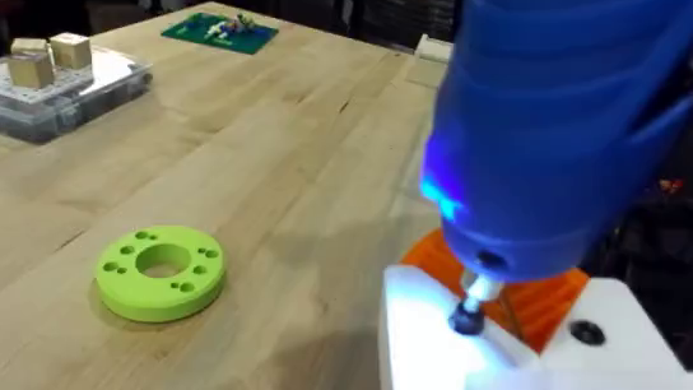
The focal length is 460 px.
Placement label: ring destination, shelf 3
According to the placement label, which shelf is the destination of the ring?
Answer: The destination of the ring is shelf 3.
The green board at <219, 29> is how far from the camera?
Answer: 855 millimeters
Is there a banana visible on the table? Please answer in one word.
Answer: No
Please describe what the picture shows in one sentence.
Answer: A wooden table holds a lime-green ring with holes, a clear case with wooden blocks on it, and a green board with small pieces, while a blurred blue object with a metal tip appears in the foreground.
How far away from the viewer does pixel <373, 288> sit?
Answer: 385 millimeters
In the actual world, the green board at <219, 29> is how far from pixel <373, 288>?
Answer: 653 millimeters
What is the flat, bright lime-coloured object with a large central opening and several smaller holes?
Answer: It is a round, ring-shaped disc with holes in its surface.
